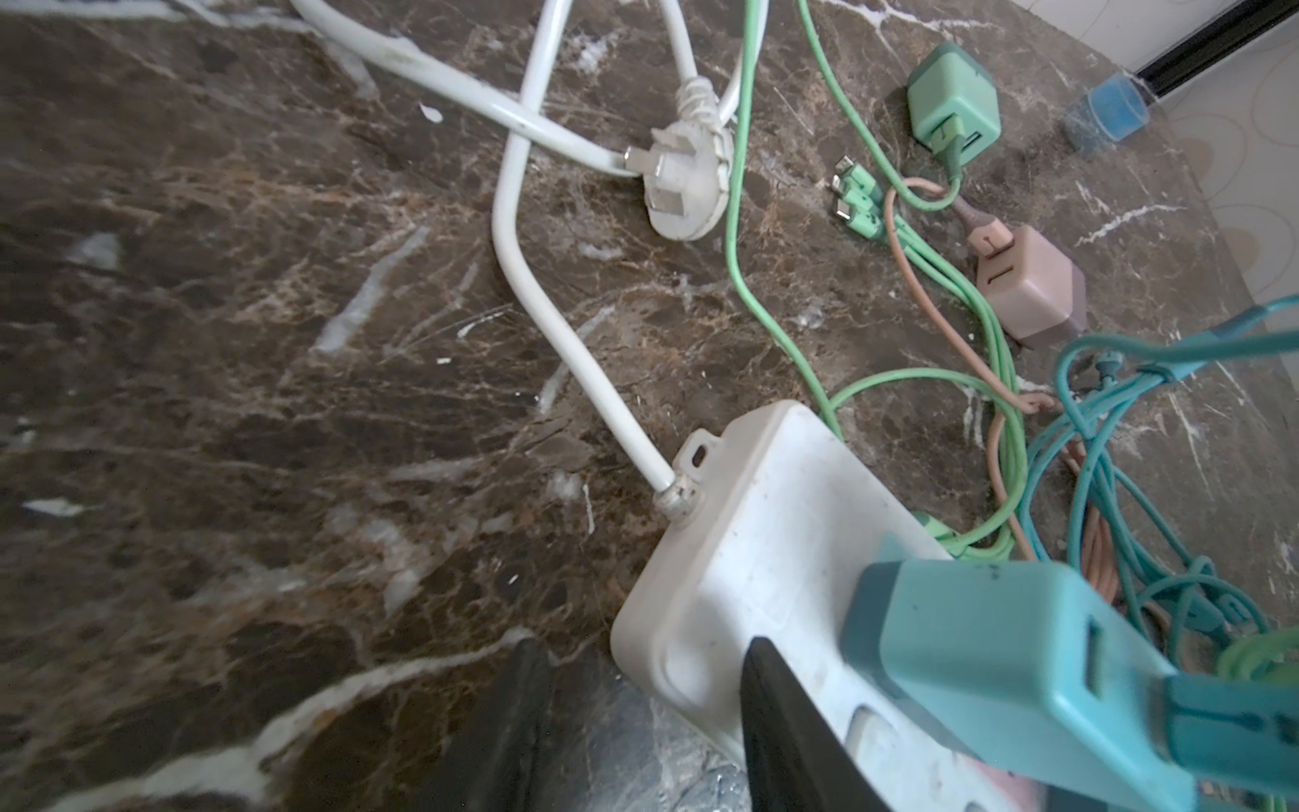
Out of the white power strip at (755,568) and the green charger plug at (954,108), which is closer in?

white power strip

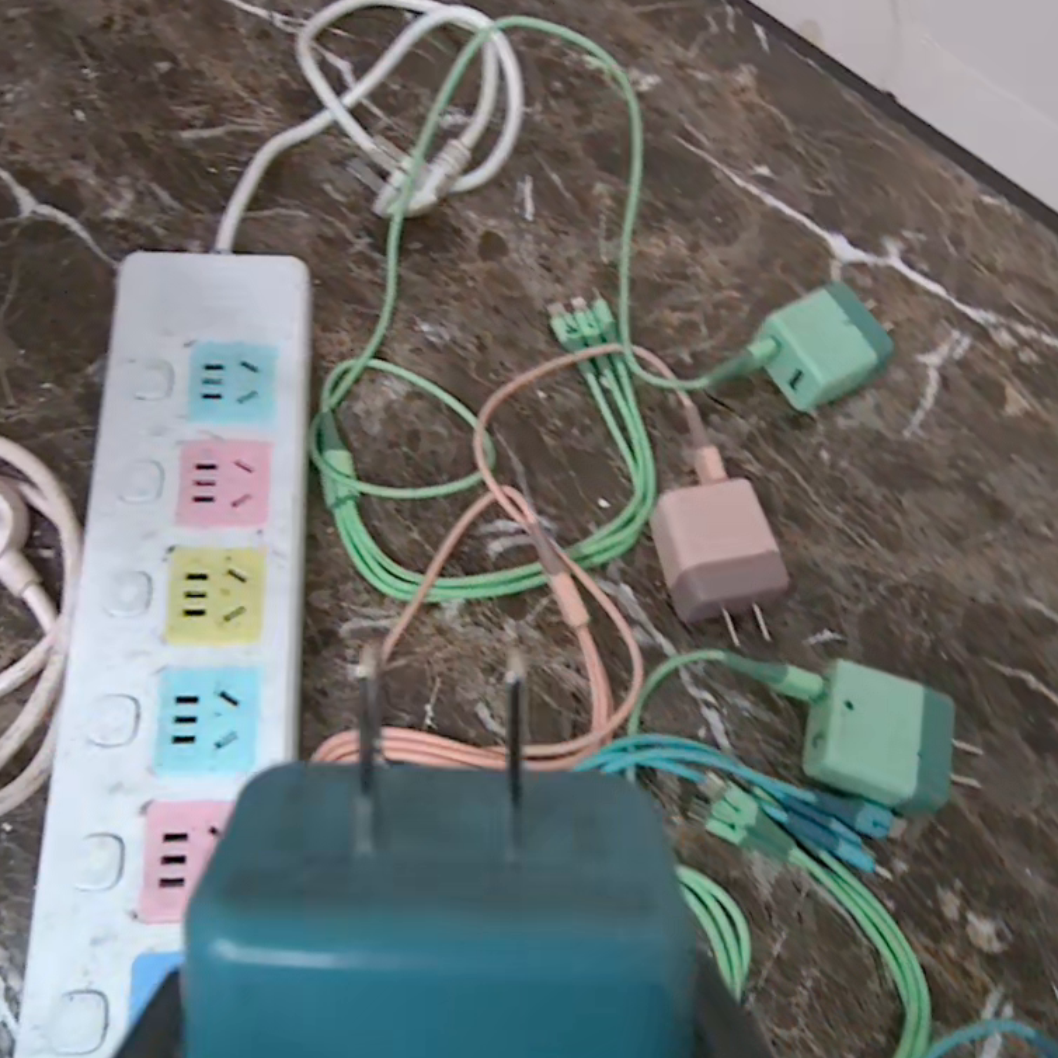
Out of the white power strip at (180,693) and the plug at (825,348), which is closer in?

white power strip

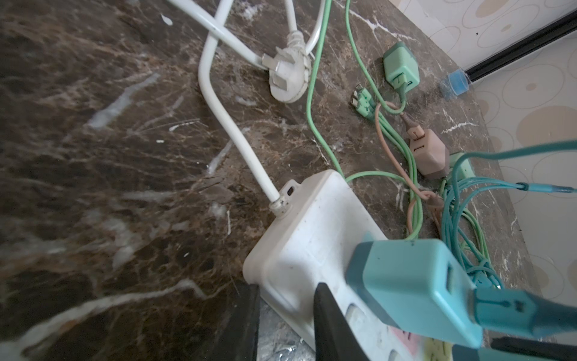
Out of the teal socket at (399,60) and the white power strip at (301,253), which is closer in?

white power strip

